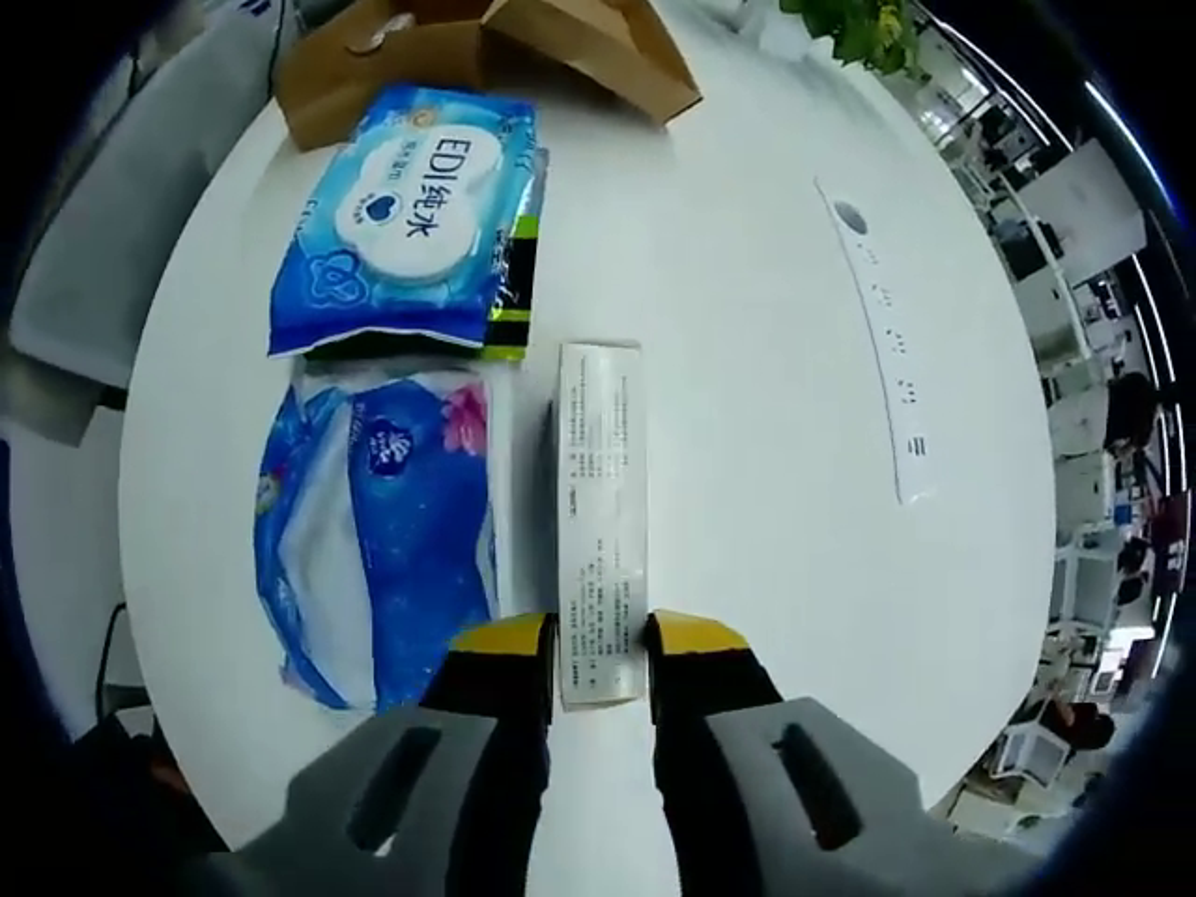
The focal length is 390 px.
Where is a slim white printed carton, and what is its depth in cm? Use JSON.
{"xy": [602, 486], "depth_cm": 11.7}
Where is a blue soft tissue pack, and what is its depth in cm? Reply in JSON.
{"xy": [384, 542], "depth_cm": 10.2}
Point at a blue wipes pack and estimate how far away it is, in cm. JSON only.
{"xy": [402, 225], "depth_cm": 14.0}
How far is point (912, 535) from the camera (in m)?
0.214
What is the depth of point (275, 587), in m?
0.090
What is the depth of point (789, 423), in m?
0.205
